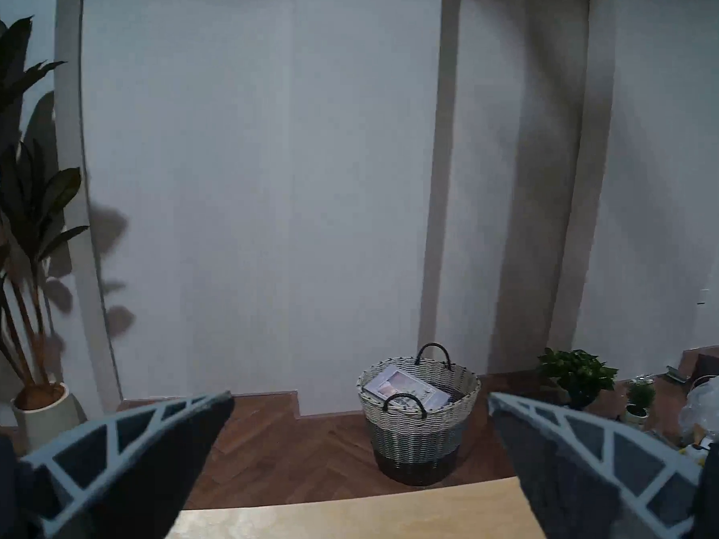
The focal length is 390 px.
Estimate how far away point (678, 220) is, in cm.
170.7
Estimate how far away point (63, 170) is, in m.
1.11
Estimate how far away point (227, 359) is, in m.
1.69
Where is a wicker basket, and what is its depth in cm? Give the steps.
Position in the image: (418, 418)
Edges: (369, 430), (476, 401)
Size in pixels = √((476 - 369)² + (430 - 401)²) = 111 px
Real size ≈ 34.9 cm
Distance = focal length × real size / size in pixels = 390 × 34.9 / 111 = 122.6 cm
